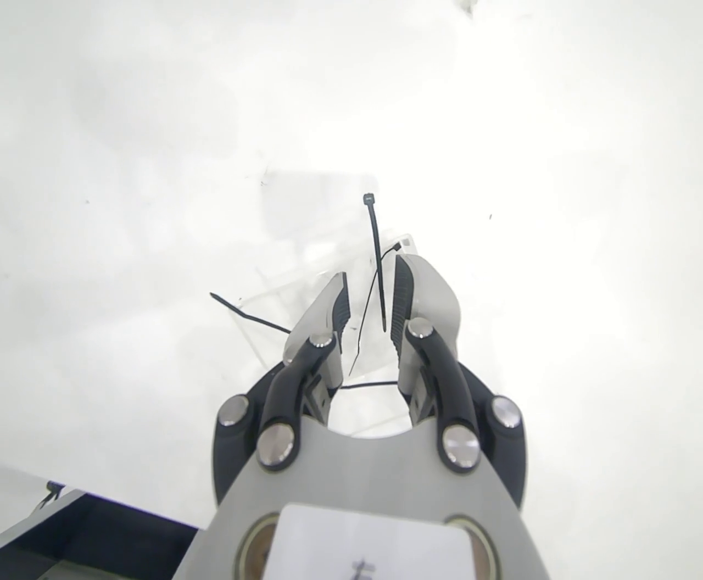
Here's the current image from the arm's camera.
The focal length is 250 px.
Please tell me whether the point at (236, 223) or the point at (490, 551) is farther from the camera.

the point at (236, 223)

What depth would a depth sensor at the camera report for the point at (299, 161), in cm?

around 14cm

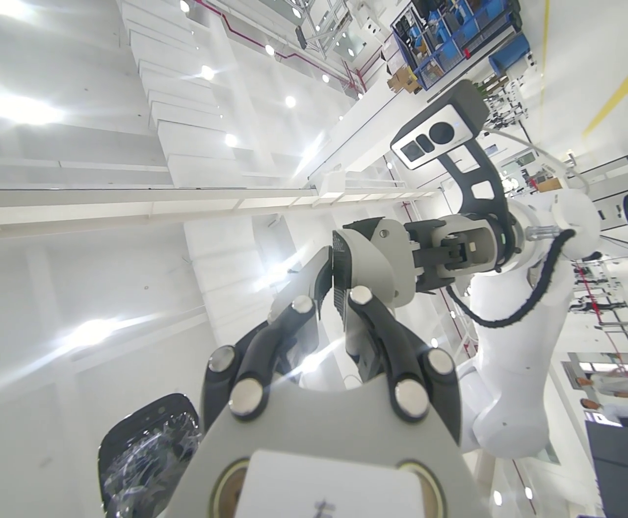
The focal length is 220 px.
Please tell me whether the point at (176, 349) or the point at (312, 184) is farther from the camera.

the point at (312, 184)

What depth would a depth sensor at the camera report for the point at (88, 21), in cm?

around 353cm

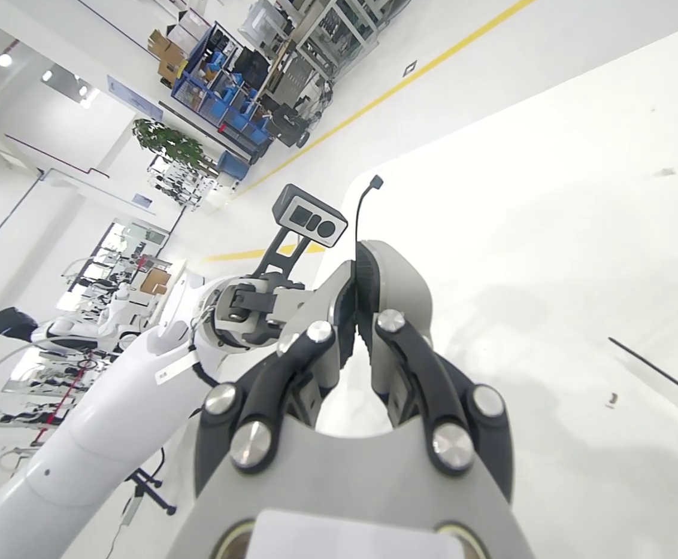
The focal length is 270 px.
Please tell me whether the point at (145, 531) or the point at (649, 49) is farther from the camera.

the point at (145, 531)

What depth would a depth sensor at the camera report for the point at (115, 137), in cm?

around 541cm

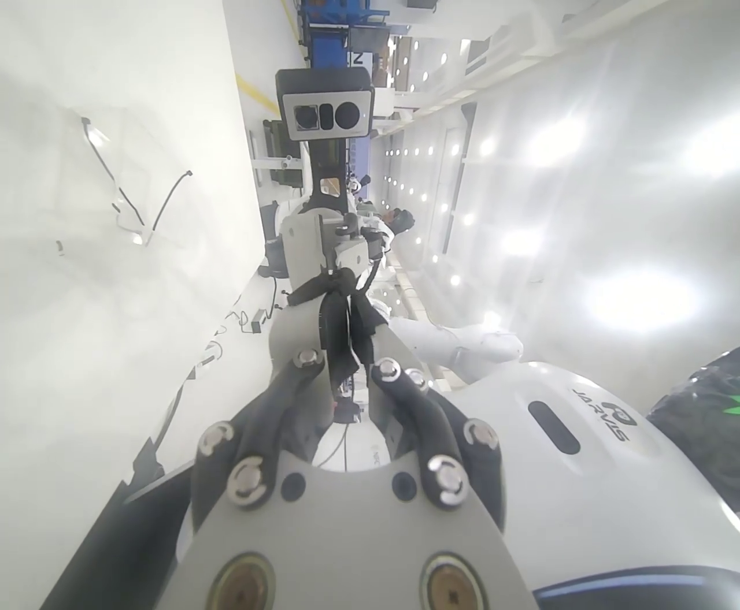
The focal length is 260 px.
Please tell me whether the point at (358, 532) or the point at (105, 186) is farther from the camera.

the point at (105, 186)

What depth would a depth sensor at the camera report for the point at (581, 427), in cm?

around 30cm

